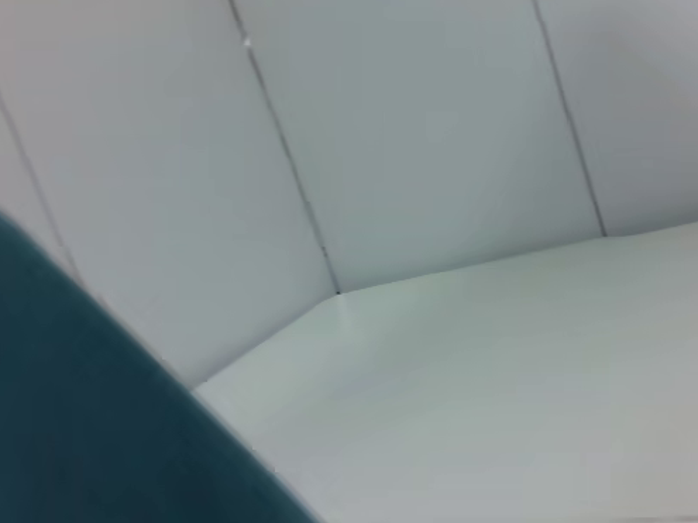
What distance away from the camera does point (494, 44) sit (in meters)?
0.986

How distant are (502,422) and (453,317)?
1.006 ft

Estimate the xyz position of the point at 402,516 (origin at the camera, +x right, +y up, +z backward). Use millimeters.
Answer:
(30, -144, -481)

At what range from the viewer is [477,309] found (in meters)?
0.866

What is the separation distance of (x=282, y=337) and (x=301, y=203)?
217 millimetres

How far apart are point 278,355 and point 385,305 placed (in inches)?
5.87

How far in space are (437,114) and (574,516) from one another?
0.700 meters

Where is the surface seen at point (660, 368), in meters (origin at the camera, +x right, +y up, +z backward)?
(0.203, -0.070, -0.559)

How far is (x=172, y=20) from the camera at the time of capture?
1.054 meters

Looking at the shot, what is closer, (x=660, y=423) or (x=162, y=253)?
(x=660, y=423)

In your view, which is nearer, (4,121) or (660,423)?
(660,423)

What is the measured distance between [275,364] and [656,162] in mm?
466

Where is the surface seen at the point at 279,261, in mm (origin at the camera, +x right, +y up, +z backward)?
(-92, 0, -1129)

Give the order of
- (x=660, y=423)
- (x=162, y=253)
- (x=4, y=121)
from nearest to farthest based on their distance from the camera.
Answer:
(x=660, y=423), (x=4, y=121), (x=162, y=253)

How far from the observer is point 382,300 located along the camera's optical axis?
3.482 ft

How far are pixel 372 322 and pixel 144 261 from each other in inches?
10.43

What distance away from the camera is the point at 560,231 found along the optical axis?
100.4 centimetres

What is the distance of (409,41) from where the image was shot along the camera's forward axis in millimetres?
1043

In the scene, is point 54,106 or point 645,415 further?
point 54,106

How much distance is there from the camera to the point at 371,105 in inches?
43.11

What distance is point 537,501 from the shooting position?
1.456 ft

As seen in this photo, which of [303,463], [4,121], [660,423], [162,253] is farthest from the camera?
[162,253]

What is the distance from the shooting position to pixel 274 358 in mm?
960
